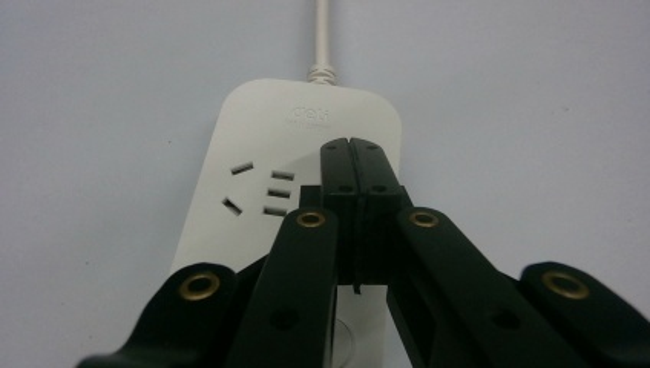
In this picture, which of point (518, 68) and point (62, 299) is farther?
point (518, 68)

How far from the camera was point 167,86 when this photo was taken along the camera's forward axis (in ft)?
0.550

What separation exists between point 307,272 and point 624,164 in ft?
0.557

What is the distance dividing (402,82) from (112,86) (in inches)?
5.82

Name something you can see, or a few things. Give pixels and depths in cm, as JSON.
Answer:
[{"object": "white power strip", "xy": [253, 190], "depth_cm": 11.3}]

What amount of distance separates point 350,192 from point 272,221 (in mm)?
38

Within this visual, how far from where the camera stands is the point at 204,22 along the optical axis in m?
0.184

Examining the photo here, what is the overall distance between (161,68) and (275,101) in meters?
0.085

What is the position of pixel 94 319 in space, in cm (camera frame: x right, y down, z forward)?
(-8.8, 5.2, 12.6)

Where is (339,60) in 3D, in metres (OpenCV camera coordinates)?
(0.008, -0.066, 0.176)

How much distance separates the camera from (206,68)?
172 millimetres

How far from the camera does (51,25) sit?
7.29 inches

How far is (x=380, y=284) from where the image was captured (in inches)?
3.37

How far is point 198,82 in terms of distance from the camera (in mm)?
168

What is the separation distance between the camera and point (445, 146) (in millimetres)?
156

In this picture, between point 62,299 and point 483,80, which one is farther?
point 483,80

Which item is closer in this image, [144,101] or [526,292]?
[526,292]

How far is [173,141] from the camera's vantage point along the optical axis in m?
0.155
